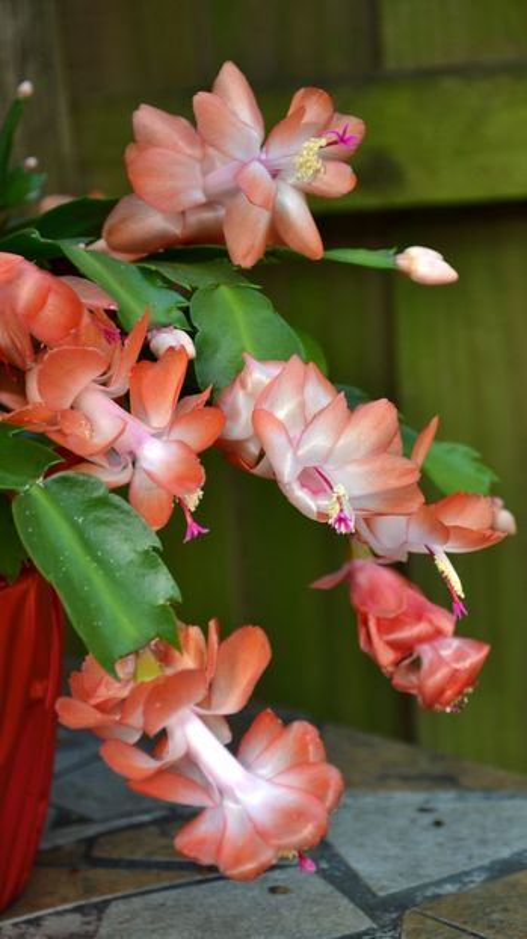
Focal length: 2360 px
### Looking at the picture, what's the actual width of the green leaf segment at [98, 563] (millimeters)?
25 millimeters

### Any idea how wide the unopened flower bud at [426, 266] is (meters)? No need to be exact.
0.01 meters

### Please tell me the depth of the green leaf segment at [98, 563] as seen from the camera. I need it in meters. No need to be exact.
0.53 meters

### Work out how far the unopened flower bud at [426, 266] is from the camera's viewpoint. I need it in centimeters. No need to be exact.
59 centimeters

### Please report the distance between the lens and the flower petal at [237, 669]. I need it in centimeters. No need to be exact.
53 centimeters

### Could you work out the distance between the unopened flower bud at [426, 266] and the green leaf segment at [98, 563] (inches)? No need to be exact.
5 inches

